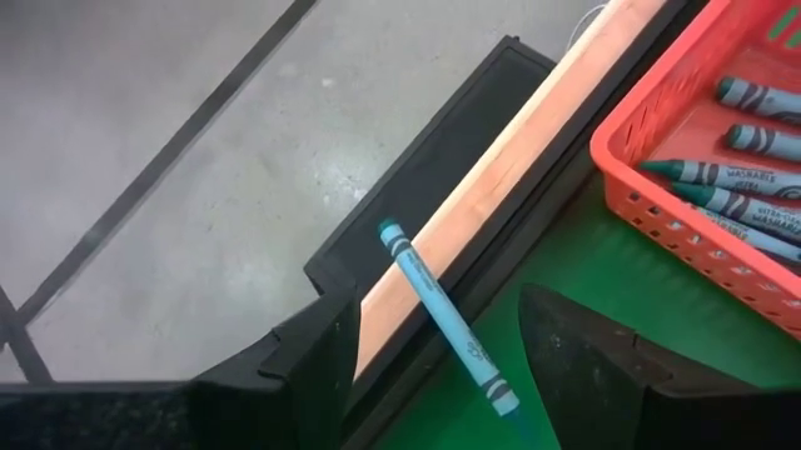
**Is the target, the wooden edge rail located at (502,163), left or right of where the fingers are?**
right

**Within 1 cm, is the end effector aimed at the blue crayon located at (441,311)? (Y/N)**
N

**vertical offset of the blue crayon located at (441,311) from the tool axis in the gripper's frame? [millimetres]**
down: 23

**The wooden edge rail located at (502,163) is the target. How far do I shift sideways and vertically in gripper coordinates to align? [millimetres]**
right: 34 / up: 21

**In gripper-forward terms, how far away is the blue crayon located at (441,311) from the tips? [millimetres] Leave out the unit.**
31

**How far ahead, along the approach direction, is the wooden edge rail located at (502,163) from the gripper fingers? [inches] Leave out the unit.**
3.3

